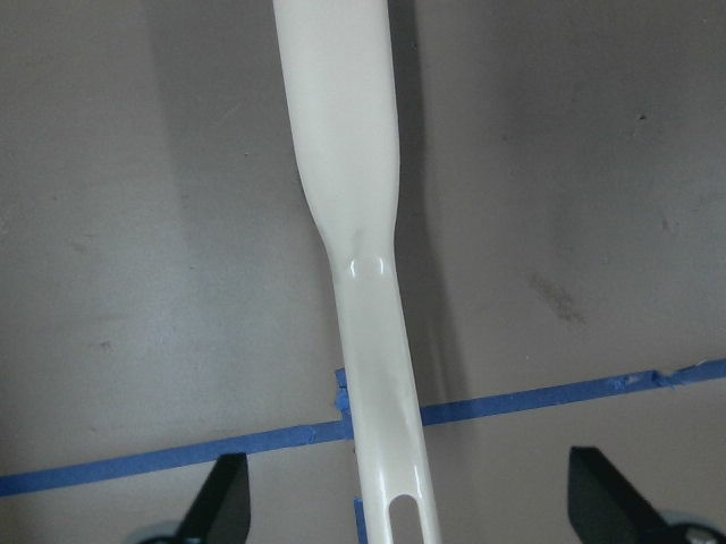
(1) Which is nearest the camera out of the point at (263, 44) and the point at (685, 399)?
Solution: The point at (263, 44)
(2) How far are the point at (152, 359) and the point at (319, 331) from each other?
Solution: 77 mm
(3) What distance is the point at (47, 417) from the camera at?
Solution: 242 mm
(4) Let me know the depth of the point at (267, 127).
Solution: 231 mm
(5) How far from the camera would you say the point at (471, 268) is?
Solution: 250 mm
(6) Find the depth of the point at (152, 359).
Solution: 242 mm
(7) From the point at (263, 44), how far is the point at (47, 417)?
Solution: 195 mm
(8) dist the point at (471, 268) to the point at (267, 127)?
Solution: 113 mm
